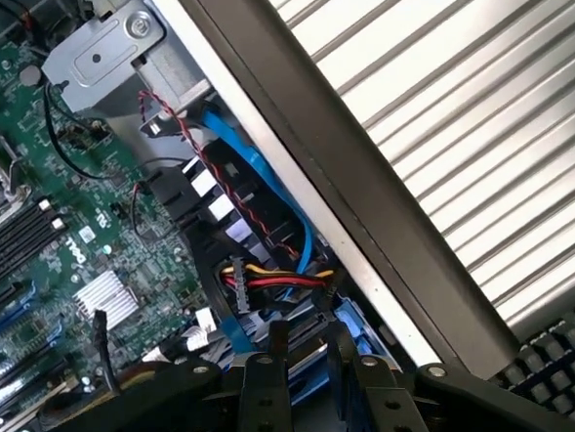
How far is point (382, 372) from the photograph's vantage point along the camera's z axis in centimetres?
10.4

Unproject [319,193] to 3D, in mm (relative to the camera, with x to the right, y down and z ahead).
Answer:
(16, -11, 192)

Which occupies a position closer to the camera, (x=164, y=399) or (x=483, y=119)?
(x=164, y=399)

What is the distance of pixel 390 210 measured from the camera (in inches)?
7.36

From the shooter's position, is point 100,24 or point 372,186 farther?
point 100,24

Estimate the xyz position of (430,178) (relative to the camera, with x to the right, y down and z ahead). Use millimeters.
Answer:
(134, -35, 364)

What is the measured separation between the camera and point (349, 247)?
18.8 cm

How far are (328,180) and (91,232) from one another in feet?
0.855

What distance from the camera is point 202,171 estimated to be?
0.875 feet

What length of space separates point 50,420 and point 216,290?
7.90 inches

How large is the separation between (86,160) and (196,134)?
15.2 centimetres

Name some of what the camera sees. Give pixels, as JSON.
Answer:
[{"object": "disk", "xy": [305, 366]}]

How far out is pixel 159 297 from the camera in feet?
1.143

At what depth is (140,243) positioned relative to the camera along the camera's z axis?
349 millimetres

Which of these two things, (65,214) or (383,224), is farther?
(65,214)

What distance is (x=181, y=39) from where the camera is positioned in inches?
7.63

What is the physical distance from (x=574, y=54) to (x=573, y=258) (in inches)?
7.51

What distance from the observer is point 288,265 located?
0.850 ft
